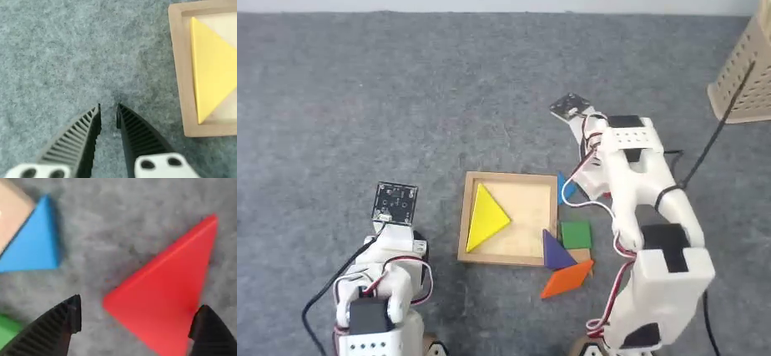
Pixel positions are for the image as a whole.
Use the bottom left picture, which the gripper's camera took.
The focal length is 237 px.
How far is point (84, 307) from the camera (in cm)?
13.1
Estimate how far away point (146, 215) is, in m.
0.110
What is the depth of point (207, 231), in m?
0.104
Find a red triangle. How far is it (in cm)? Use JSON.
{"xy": [166, 292], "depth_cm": 11.7}
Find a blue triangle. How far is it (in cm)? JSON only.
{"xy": [32, 242], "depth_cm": 10.7}
